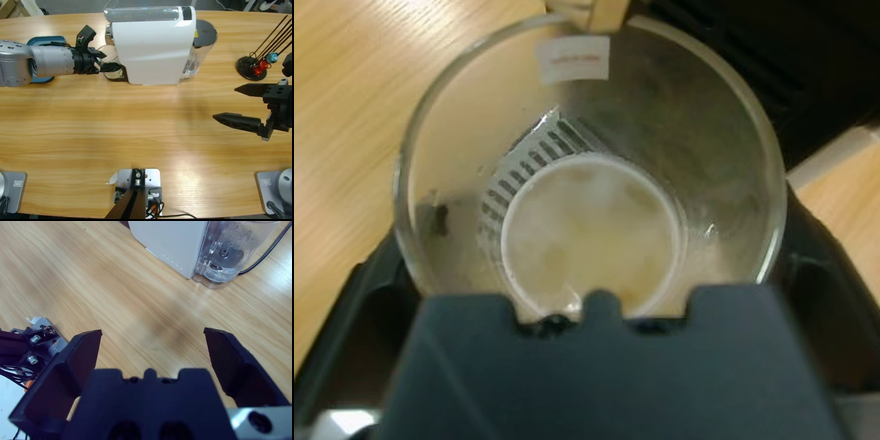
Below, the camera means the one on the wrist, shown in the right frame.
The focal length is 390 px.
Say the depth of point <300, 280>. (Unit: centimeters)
17.1 centimeters
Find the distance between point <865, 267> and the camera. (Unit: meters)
0.177 meters
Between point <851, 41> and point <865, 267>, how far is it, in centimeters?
15.1 centimeters
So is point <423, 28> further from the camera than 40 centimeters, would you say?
no
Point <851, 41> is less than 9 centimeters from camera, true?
yes
